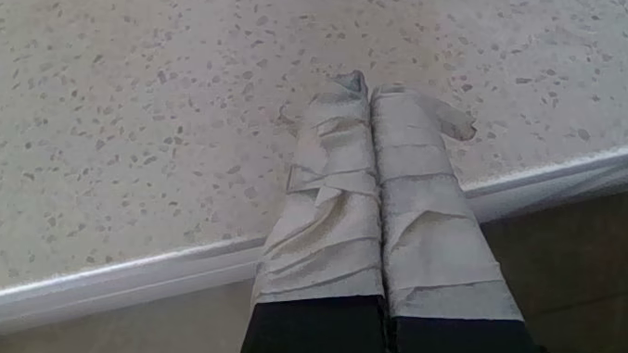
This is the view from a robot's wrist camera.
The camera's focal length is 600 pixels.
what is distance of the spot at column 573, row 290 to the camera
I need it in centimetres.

118.4 cm

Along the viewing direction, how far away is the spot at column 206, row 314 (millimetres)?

1125 mm

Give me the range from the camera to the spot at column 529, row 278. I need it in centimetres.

119.9 cm

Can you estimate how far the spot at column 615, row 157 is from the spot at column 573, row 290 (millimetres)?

1018 mm

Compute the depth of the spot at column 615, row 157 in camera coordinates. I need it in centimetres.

26.3 cm

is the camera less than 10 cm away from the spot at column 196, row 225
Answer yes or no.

No

